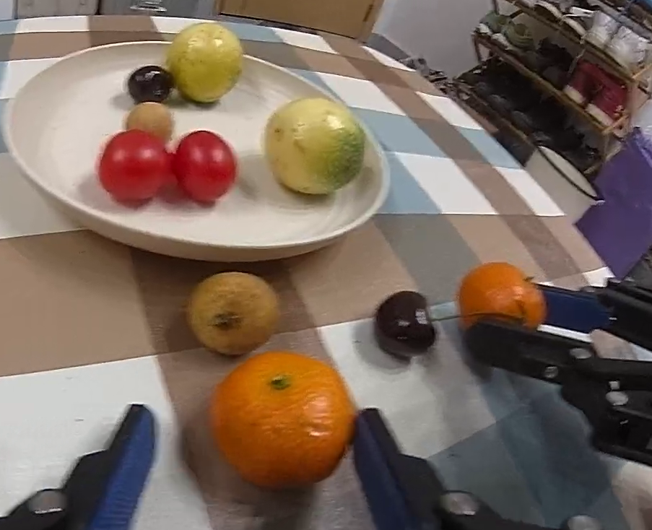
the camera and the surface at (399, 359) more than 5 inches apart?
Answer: Yes.
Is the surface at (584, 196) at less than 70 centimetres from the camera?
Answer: No.
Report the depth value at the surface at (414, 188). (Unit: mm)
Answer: 335 millimetres.
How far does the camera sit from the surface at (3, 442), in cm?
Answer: 11.4 centimetres.
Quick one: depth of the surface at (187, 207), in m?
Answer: 0.223 metres.
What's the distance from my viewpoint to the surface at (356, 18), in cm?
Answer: 249.3 centimetres.
